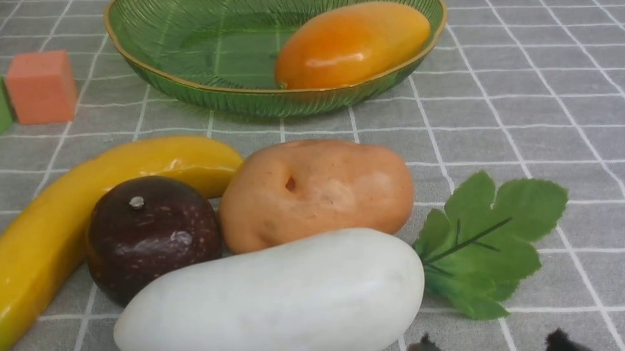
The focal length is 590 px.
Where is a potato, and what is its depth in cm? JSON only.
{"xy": [313, 186], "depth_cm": 26.0}
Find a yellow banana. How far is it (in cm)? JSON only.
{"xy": [19, 274], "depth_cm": 26.4}
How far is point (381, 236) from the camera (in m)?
0.244
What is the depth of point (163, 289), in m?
0.225
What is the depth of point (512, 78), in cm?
44.2
